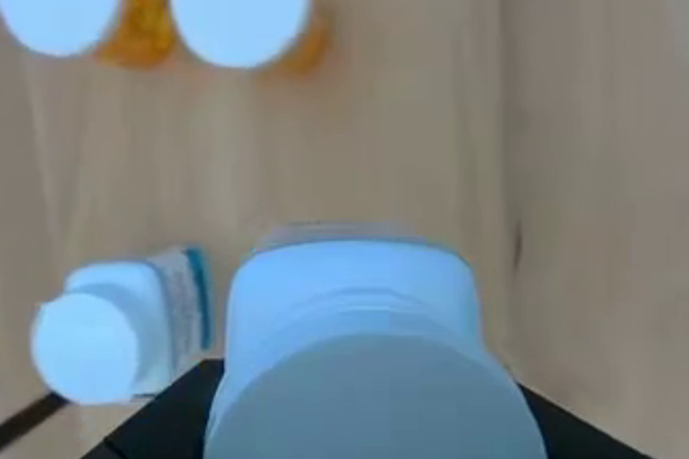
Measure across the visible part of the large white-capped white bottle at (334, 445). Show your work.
Real span ≈ 3.6 cm
Edges: (204, 445), (543, 445)
Span in the image = 543 - 204 = 339 px
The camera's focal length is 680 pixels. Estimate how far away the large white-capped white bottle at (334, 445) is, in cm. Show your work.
Depth = focal length × real span / span in the image = 680 × 3.6 / 339 = 7.2 cm
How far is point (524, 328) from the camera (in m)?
0.324
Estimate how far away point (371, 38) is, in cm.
26.9
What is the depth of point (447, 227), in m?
0.277
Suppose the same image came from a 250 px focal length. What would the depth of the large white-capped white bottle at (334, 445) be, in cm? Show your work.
Depth = focal length × real span / span in the image = 250 × 3.6 / 339 = 2.7 cm
